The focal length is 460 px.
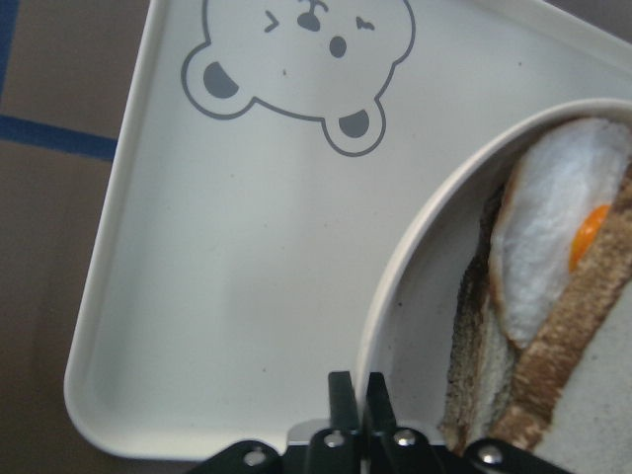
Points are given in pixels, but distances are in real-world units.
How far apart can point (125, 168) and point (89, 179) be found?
0.054 feet

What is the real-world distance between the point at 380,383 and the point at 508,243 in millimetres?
88

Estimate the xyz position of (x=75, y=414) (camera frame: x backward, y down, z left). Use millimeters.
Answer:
(-195, 75, 104)

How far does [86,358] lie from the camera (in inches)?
7.90

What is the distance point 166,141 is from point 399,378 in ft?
0.49

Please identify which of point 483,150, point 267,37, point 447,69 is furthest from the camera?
point 447,69

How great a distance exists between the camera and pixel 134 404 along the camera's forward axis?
0.21m

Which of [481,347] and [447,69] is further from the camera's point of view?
[447,69]

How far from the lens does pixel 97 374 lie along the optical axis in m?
0.20

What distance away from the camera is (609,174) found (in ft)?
0.60

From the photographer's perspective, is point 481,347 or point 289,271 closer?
point 481,347

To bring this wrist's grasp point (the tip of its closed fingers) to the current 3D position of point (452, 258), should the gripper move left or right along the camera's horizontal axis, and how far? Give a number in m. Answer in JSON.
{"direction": "right", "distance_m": 0.046}

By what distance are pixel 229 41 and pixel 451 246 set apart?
0.456 ft

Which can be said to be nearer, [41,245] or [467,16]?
[41,245]

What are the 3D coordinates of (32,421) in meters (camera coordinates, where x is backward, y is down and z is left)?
(-0.198, 0.079, 0.125)

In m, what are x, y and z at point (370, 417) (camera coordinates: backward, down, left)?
(-0.128, 0.050, -0.015)

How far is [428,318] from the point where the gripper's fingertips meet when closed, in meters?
0.06

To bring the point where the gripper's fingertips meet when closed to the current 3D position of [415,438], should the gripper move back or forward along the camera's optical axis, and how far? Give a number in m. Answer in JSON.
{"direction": "back", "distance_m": 0.047}

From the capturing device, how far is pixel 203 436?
0.719 feet

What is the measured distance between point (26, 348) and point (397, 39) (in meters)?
0.23

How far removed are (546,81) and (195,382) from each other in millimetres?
261

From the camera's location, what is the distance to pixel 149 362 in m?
0.21

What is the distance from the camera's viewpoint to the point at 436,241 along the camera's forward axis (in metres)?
0.20

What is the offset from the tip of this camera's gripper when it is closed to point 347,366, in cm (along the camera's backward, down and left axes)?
(-8.4, 1.1, -0.3)

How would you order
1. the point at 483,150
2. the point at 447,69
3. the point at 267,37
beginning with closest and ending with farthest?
the point at 483,150, the point at 267,37, the point at 447,69

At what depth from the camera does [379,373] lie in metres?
0.16

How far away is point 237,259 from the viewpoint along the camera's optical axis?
0.729ft
